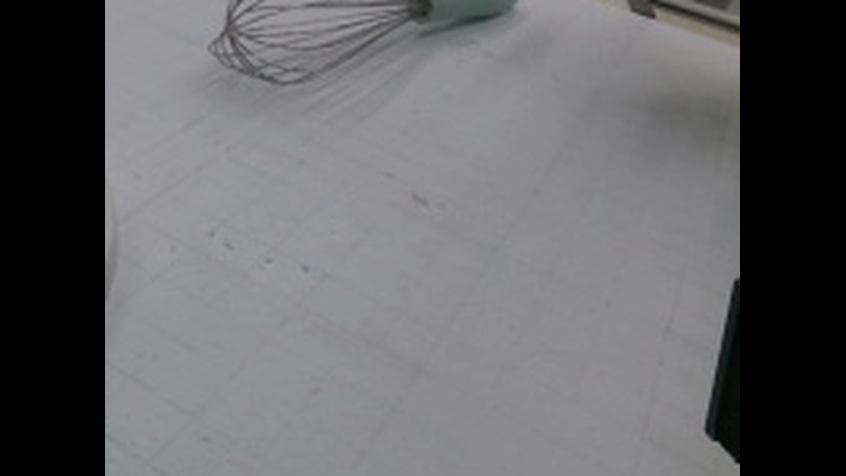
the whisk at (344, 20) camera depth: 18 inches
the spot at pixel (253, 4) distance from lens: 18 inches
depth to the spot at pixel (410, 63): 17 inches
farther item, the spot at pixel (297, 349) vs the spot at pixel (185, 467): the spot at pixel (297, 349)
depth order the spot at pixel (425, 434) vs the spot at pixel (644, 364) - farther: the spot at pixel (644, 364)
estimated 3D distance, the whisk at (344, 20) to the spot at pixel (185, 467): 14 inches
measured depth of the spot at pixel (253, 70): 15 inches
